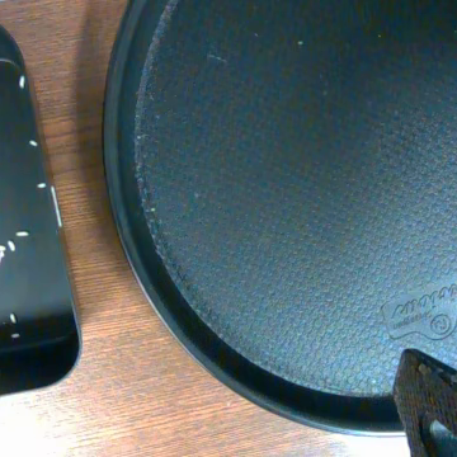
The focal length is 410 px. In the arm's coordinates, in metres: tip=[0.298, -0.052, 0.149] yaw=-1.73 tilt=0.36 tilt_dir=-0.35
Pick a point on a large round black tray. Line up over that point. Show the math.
Large round black tray: at (325, 191)
Going straight down, the gripper lands at: (178, 259)
Offset right in the picture ≈ 0.090 m
Offset up in the picture ≈ 0.043 m
Picture right, in the arm's axes = (cos(yaw), sin(yaw)) = (cos(-1.73), sin(-1.73)) = (-0.159, -0.987)
Picture up, in the arm's axes = (-sin(yaw), cos(yaw)) = (0.987, -0.159)
Move = offset right × picture right + offset up × picture up = 0.090 × (-0.159, -0.987) + 0.043 × (0.987, -0.159) = (0.028, -0.096) m
New position = tip + move = (0.298, -0.052) + (0.028, -0.096) = (0.326, -0.148) m
Length of the move = √(0.028² + (-0.096)²) = 0.100 m
Lined up before the move (within 0.02 m)? 0.100 ≥ 0.02, so no
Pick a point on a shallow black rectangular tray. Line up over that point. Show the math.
Shallow black rectangular tray: at (39, 191)
Going straight down, the gripper lands at: (178, 259)
Offset right in the picture ≈ -0.080 m
Offset up in the picture ≈ 0.041 m
Picture right, in the arm's axes = (cos(yaw), sin(yaw)) = (cos(-1.73), sin(-1.73)) = (-0.159, -0.987)
Picture up, in the arm's axes = (-sin(yaw), cos(yaw)) = (0.987, -0.159)
Move = offset right × picture right + offset up × picture up = -0.080 × (-0.159, -0.987) + 0.041 × (0.987, -0.159) = (0.053, 0.072) m
New position = tip + move = (0.298, -0.052) + (0.053, 0.072) = (0.351, 0.020) m
Length of the move = √(0.053² + 0.072²) = 0.089 m
Lined up before the move (within 0.02 m)? 0.089 ≥ 0.02, so no
